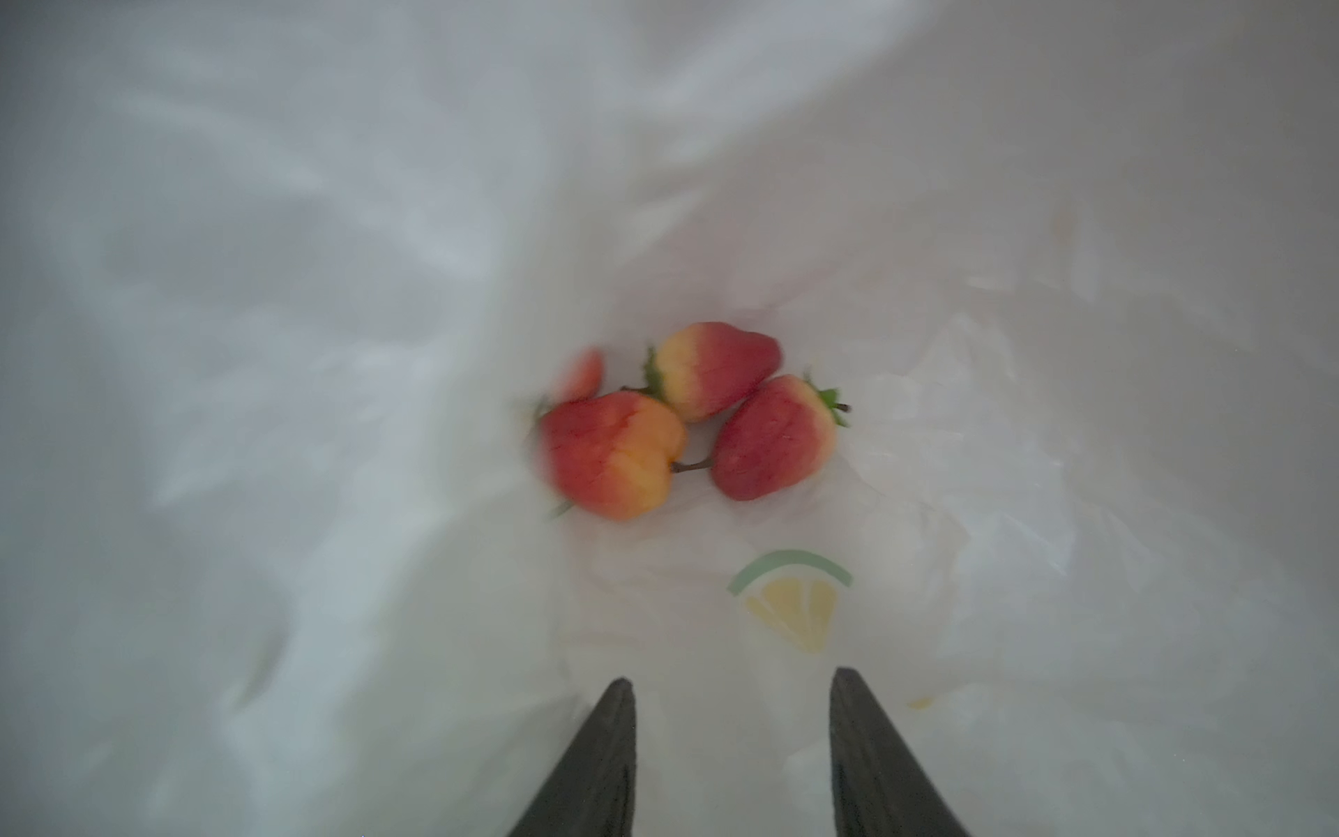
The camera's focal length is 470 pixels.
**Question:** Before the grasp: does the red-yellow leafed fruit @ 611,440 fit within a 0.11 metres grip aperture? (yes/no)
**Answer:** yes

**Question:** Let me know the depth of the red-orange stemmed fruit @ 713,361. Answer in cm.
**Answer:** 25.3 centimetres

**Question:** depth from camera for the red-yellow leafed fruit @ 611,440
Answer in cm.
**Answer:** 22.6 centimetres

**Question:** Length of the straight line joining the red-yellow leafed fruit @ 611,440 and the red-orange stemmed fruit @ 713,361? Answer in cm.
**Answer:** 6.9 centimetres

